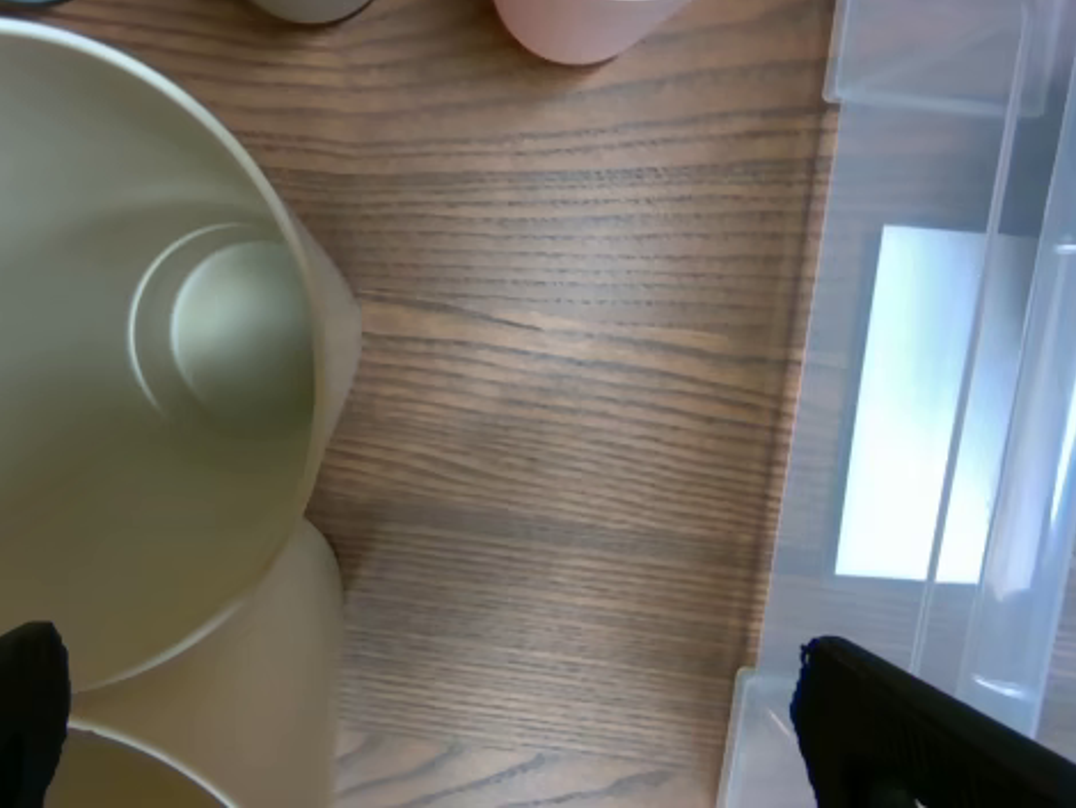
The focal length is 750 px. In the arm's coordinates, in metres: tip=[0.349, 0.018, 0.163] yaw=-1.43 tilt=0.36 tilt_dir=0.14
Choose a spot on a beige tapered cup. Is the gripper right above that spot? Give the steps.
Beige tapered cup: at (30, 312)
Going straight down, the gripper lands at: (433, 447)
Error right in the picture ≈ -0.099 m
Error up in the picture ≈ 0.045 m
Picture right, in the arm's axes = (cos(yaw), sin(yaw)) = (cos(-1.43), sin(-1.43)) = (0.140, -0.990)
Picture up, in the arm's axes = (-sin(yaw), cos(yaw)) = (0.990, 0.140)
Move = error right × picture right + error up × picture up = -0.099 × (0.140, -0.990) + 0.045 × (0.990, 0.140) = (0.031, 0.104) m
New position = tip + move = (0.349, 0.018) + (0.031, 0.104) = (0.380, 0.122) m
Length of the move = √(0.031² + 0.104²) = 0.109 m
Lined up (within 0.02 m)? 0.109 ≥ 0.02, so no
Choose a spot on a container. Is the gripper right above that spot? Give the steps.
Container: at (946, 564)
Going straight down, the gripper lands at: (433, 447)
Error right in the picture ≈ 0.186 m
Error up in the picture ≈ -0.041 m
Picture right, in the arm's axes = (cos(yaw), sin(yaw)) = (cos(-1.43), sin(-1.43)) = (0.140, -0.990)
Picture up, in the arm's axes = (-sin(yaw), cos(yaw)) = (0.990, 0.140)
Move = error right × picture right + error up × picture up = 0.186 × (0.140, -0.990) + (-0.041) × (0.990, 0.140) = (-0.015, -0.190) m
New position = tip + move = (0.349, 0.018) + (-0.015, -0.190) = (0.334, -0.172) m
Length of the move = √((-0.015)² + (-0.190)²) = 0.191 m
Lined up (within 0.02 m)? 0.191 ≥ 0.02, so no
